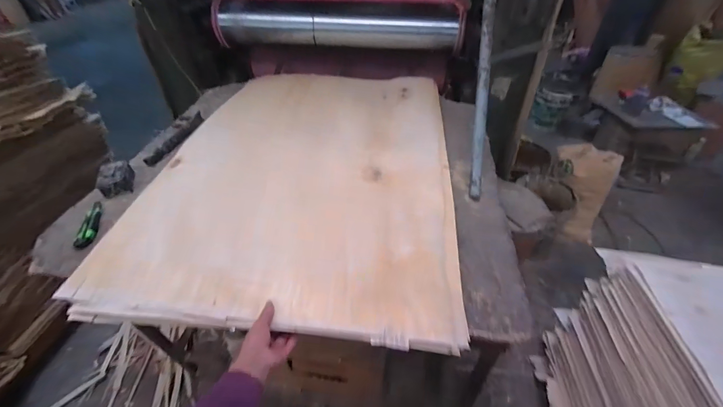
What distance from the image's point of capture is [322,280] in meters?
0.66

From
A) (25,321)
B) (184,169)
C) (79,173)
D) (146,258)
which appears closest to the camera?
(146,258)

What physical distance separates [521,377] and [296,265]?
113.8 cm

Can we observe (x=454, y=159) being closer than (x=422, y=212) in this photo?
No

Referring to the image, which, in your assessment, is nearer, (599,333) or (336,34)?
(599,333)

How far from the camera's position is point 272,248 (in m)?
0.71

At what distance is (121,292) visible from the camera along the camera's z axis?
64.5 centimetres

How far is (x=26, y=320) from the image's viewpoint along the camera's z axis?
1.16m

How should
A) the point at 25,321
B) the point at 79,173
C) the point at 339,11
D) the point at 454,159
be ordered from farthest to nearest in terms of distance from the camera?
the point at 339,11, the point at 79,173, the point at 25,321, the point at 454,159

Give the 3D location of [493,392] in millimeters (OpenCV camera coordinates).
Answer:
(534, 767, 1244)

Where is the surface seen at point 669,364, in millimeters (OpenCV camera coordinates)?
(715, 373, 713)

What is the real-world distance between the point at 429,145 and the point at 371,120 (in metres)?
0.26

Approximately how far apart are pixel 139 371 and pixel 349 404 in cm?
91.7

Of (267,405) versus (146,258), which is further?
(267,405)

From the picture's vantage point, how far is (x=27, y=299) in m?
1.15

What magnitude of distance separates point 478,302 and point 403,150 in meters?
0.50

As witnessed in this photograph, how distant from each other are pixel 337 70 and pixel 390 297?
141.4 cm

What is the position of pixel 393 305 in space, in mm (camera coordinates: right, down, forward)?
(65, 205, 619)

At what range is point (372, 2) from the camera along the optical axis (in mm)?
1722

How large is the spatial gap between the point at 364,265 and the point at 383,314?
117mm

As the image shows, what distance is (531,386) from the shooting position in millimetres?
1233

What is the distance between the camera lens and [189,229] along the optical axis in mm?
755

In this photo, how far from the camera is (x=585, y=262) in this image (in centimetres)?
175.4
